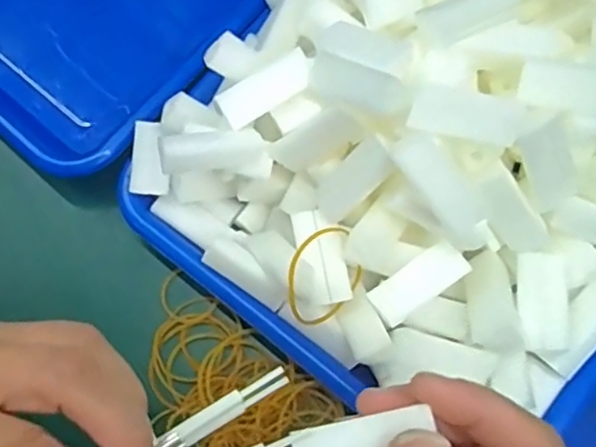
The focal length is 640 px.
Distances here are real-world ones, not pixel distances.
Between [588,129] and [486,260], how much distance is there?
7.4cm

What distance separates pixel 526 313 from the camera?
0.30 m

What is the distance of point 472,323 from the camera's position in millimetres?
301

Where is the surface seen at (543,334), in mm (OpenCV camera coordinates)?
(108, 49, 293)

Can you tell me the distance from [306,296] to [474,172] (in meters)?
0.09

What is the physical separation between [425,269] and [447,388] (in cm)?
10.2

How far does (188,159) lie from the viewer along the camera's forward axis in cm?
28.4

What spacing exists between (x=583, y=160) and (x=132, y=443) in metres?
0.23

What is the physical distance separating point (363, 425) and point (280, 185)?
14.9 centimetres

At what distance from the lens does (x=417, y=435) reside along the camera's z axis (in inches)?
7.68

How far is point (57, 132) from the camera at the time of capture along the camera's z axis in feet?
1.19

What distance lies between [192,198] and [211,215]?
0.01 meters

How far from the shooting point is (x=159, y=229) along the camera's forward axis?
336 millimetres

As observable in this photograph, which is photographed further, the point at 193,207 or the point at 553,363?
the point at 193,207

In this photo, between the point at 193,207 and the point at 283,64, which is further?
the point at 193,207

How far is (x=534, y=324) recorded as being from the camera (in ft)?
0.97

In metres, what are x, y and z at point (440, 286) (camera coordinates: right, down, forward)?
(0.064, 0.028, 0.298)

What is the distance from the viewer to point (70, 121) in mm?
370

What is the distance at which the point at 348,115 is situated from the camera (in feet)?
0.93

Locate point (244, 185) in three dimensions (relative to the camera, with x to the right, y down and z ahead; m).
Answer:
(-0.028, -0.020, 0.326)
